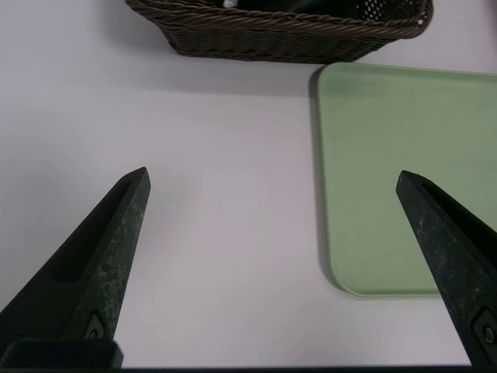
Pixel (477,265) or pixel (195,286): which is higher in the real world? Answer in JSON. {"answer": "pixel (477,265)"}
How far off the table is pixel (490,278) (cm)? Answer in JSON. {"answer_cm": 26.1}
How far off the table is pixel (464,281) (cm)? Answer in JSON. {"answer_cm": 25.1}
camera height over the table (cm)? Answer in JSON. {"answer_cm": 33.4}
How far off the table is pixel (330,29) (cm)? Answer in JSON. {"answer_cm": 9.6}
